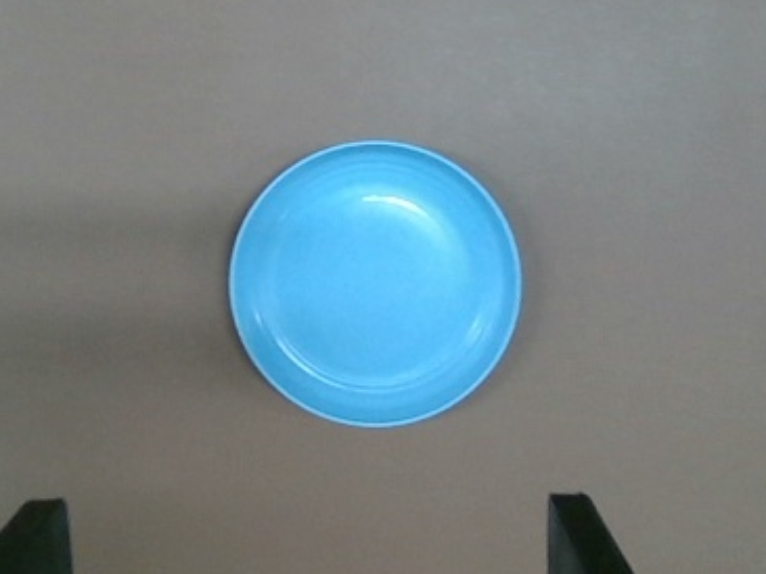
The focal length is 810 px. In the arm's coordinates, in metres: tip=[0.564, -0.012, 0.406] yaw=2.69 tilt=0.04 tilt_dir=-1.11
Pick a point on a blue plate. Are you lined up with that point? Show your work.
Blue plate: pixel (375, 273)
Where the gripper would land: (362, 245)
Error right in the picture ≈ 0.010 m
Error up in the picture ≈ -0.020 m
Picture right, in the arm's axes = (cos(yaw), sin(yaw)) = (cos(2.69), sin(2.69)) = (-0.900, 0.436)
Picture up, in the arm's axes = (-sin(yaw), cos(yaw)) = (-0.436, -0.900)
Move = error right * picture right + error up * picture up = 0.010 * (-0.900, 0.436) + (-0.020) * (-0.436, -0.900) = (0.000, 0.022) m
Target = tip + move = (0.564, -0.012) + (0.000, 0.022) = (0.564, 0.010) m
Distance to move = sqrt(0.000^2 + 0.022^2) = 0.022 m
Lined up (within 0.02 m)? 0.022 >= 0.02, so no
